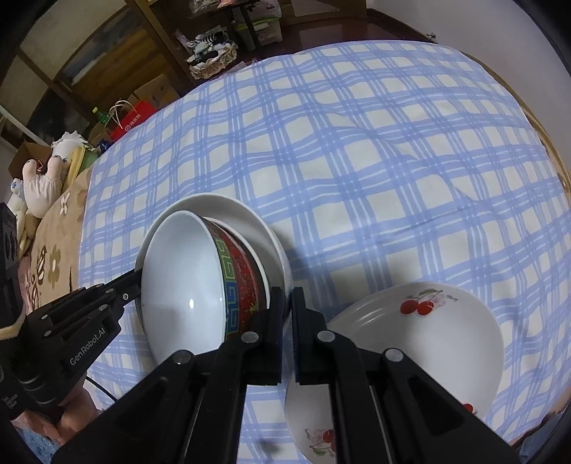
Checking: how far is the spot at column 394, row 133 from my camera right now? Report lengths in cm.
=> 20.3 cm.
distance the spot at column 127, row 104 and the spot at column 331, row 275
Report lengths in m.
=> approx 1.058 m
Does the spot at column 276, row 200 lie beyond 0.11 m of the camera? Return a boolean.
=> True
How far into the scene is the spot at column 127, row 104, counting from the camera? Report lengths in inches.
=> About 25.5 in.
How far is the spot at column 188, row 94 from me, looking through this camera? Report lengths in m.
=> 0.310 m, roughly.
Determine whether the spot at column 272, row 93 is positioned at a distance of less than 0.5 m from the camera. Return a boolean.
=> True
